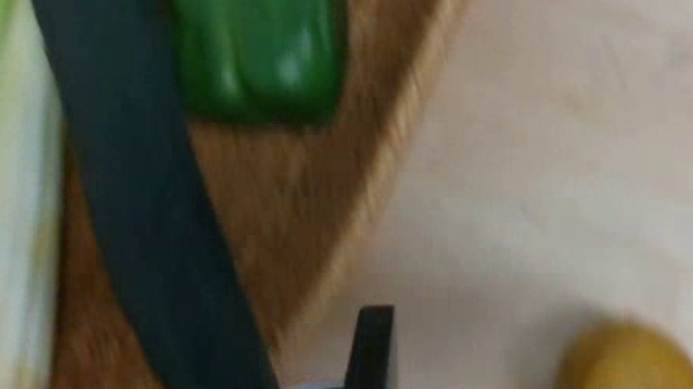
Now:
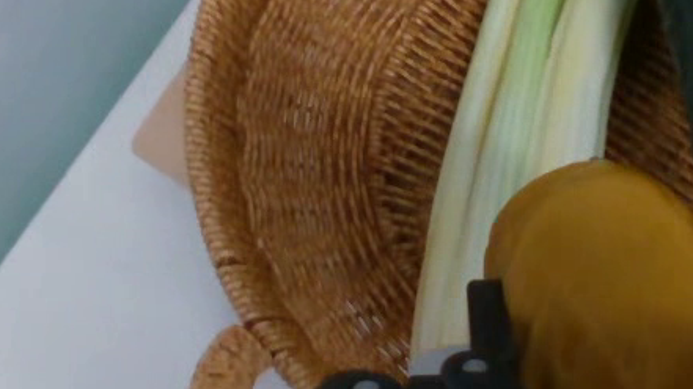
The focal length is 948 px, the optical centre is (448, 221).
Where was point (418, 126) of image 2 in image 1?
out of view
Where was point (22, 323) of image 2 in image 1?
out of view
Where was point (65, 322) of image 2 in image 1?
out of view
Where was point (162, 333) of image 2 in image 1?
out of view
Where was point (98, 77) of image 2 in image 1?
out of view
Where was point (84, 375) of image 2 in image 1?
out of view
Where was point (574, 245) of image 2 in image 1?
out of view
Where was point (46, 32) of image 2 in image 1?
out of view
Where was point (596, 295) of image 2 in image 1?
out of view
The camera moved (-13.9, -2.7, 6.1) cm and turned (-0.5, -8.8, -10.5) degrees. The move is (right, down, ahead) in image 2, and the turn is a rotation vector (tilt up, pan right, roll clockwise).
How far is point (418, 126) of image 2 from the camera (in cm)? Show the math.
Same point in image 1: out of view, so can't triangulate
Depth by eye ≈ 38.1 cm
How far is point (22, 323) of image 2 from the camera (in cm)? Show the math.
Same point in image 1: out of view, so can't triangulate
Depth by eye ≈ 43.6 cm
